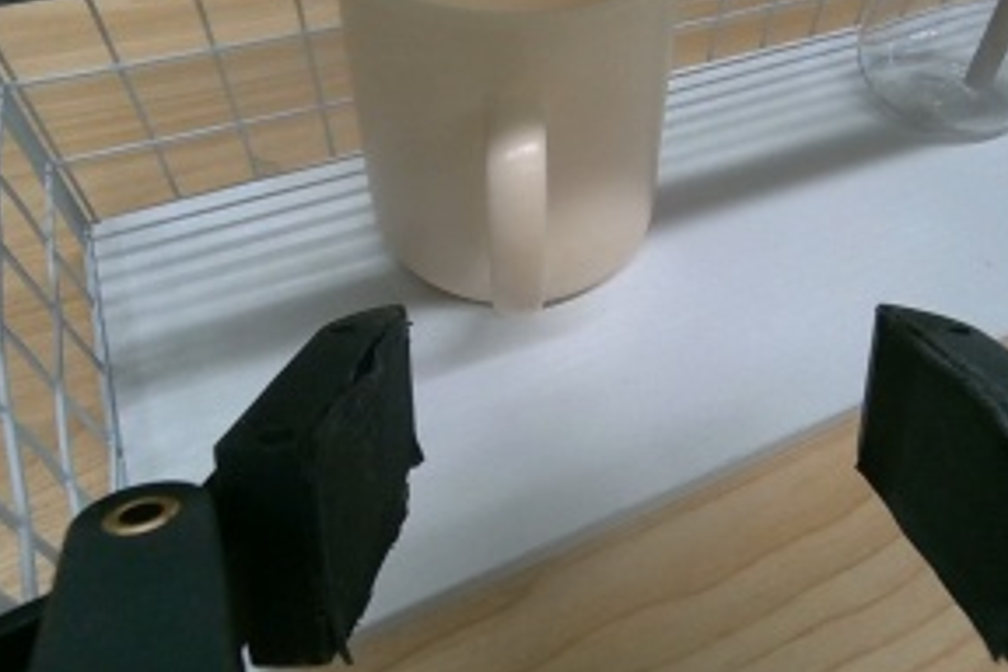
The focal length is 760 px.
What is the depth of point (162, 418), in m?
0.192
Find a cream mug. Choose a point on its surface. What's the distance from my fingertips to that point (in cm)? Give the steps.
Where the fingertips would meet: at (628, 365), depth ~ 11.4 cm
Cream mug: at (505, 89), depth ~ 15.8 cm
Ahead = object depth - fingertip depth = 15.8 - 11.4 = 4.4 cm
Right of the fingertips ~ -2.2 cm
Down from the fingertips ~ -5.4 cm
Straight-line distance = sqrt(ahead**2 + right**2 + down**2) = sqrt(4.4**2 + (-2.2)**2 + (-5.4)**2) = 7.3 cm
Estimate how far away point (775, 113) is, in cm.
28.1
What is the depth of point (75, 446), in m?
0.203
